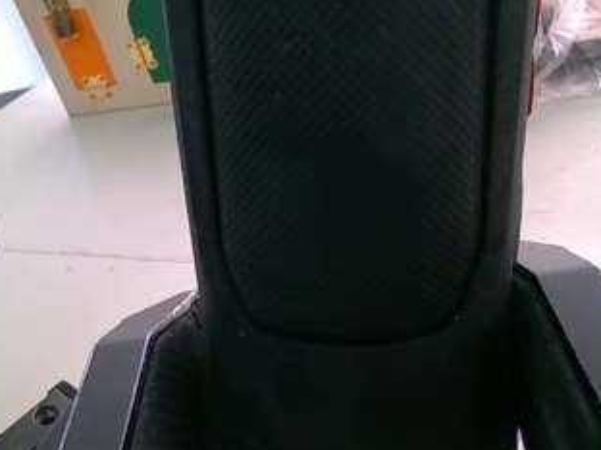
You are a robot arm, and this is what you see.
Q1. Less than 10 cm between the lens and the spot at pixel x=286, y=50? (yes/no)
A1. Yes

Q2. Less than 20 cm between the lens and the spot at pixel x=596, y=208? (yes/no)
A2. No

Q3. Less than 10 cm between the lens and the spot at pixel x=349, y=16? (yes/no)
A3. Yes

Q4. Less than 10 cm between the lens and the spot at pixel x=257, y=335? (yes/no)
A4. Yes

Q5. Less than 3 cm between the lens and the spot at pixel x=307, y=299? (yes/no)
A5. No

